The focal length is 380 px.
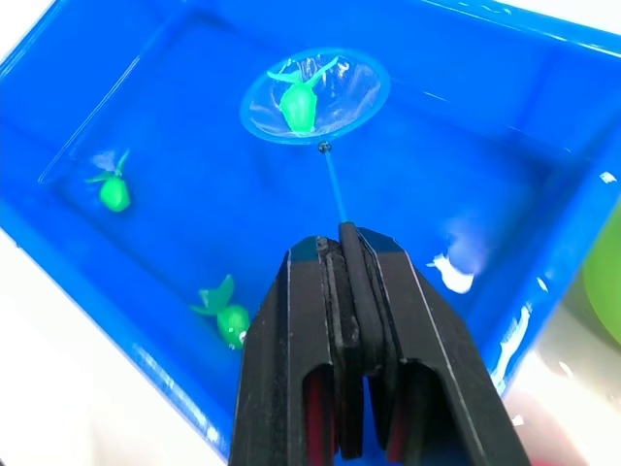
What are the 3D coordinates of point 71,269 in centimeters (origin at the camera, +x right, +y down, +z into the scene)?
(-9.8, 1.6, 15.4)

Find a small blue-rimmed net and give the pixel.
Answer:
[316,92]

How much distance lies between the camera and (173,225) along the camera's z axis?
0.736 feet

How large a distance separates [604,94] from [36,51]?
0.304 m

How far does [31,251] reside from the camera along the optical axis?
16.3 centimetres

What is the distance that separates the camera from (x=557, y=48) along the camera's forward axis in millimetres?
148

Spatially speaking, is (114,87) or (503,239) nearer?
(503,239)

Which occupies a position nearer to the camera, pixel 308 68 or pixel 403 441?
pixel 403 441

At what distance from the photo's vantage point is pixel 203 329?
188 millimetres

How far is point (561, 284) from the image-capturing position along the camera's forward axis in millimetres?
117

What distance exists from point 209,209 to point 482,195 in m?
0.149

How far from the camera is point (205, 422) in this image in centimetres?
11.4

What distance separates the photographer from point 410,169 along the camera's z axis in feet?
0.654

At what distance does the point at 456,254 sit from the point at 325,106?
0.311ft

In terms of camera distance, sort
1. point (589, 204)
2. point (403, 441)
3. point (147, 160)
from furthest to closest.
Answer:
1. point (147, 160)
2. point (589, 204)
3. point (403, 441)

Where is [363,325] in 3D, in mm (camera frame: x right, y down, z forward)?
(9, 15, 62)

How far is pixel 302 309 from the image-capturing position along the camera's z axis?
0.062 meters

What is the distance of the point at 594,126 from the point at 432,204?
0.242ft
